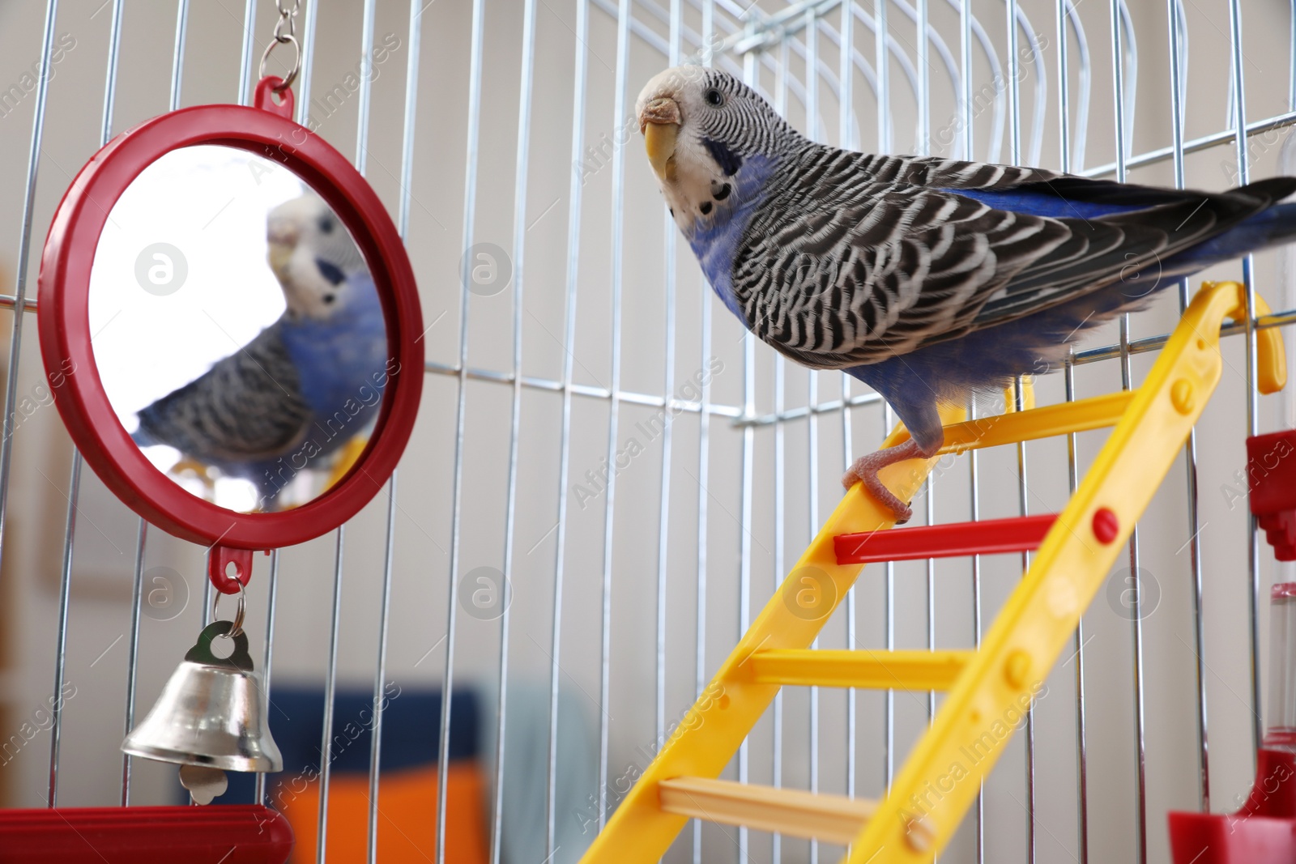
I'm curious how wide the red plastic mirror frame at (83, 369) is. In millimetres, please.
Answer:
68 millimetres
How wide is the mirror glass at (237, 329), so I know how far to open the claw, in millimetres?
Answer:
55 millimetres
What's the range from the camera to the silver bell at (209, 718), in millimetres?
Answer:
205 millimetres
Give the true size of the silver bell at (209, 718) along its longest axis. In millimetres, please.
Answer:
30 millimetres
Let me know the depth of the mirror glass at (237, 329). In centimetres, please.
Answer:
23.2 centimetres
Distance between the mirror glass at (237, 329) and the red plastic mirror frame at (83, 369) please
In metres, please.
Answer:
0.034 metres
